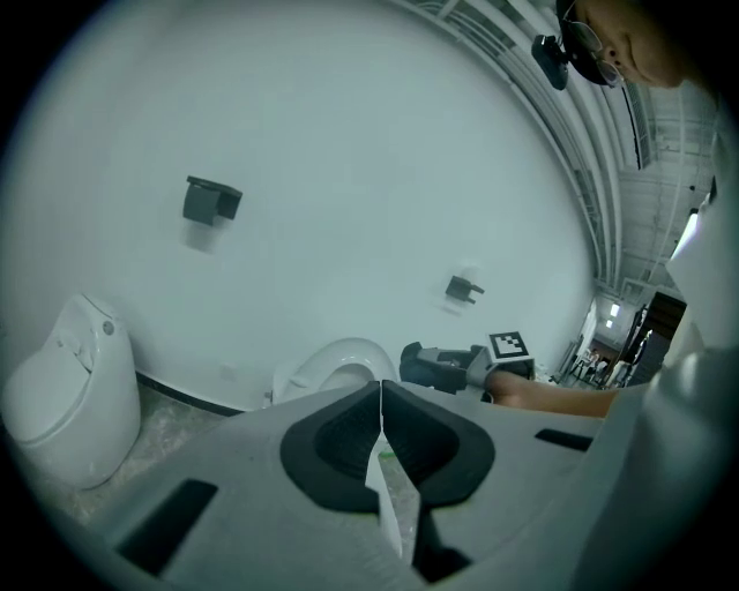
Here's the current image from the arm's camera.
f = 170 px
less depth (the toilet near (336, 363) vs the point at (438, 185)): the toilet near (336, 363)
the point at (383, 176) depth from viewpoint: 605 millimetres
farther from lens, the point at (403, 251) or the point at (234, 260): the point at (403, 251)
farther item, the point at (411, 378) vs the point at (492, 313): the point at (492, 313)
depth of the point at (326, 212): 587 millimetres
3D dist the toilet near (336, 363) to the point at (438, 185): 806 millimetres
